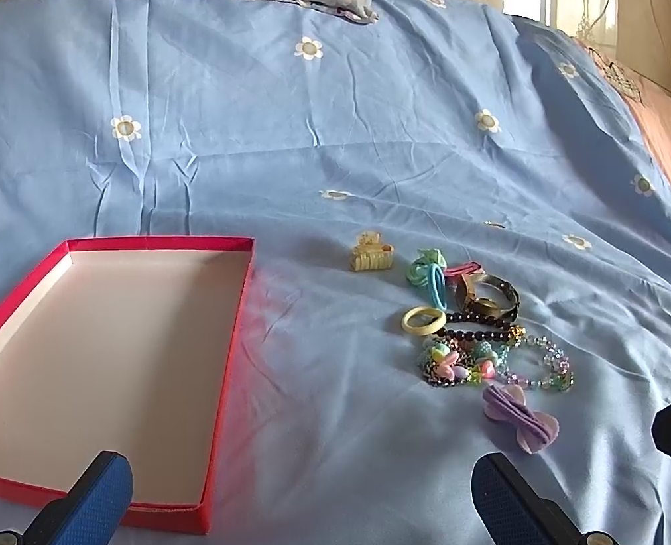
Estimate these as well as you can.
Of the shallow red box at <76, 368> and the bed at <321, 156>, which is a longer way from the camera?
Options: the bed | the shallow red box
the bed
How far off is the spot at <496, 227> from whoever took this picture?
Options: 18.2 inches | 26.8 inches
18.2 inches
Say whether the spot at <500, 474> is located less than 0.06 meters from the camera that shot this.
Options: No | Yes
No
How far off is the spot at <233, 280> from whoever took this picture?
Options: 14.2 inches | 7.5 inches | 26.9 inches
14.2 inches
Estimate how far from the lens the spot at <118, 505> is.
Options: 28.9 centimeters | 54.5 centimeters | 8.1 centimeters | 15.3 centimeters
8.1 centimeters
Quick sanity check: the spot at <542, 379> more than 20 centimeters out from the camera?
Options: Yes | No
Yes
